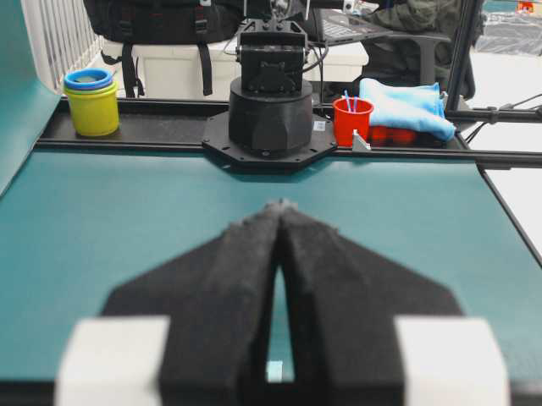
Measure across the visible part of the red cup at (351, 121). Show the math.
True size ≈ 5.8 cm
Edges: (333, 121), (368, 121)
Apparent size = 368 − 333 = 35 px
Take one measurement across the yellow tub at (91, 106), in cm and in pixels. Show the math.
True size ≈ 7.3 cm
Edges: (71, 113), (116, 107)
Apparent size = √((116 − 71)² + (113 − 107)²) = 45 px
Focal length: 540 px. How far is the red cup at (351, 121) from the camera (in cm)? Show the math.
Distance from the camera = focal length × true size / apparent size = 540 × 5.8 / 35 = 89.5 cm
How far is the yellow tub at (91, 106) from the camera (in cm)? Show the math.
Distance from the camera = focal length × true size / apparent size = 540 × 7.3 / 45 = 87.6 cm
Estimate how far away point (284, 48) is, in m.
0.723
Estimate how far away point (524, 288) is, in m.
0.581
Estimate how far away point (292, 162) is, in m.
0.784
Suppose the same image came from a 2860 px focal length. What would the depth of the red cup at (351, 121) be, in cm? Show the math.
Distance from the camera = focal length × true size / apparent size = 2860 × 5.8 / 35 = 473.9 cm
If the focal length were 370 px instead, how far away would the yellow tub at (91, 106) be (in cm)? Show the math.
Distance from the camera = focal length × true size / apparent size = 370 × 7.3 / 45 = 60.0 cm
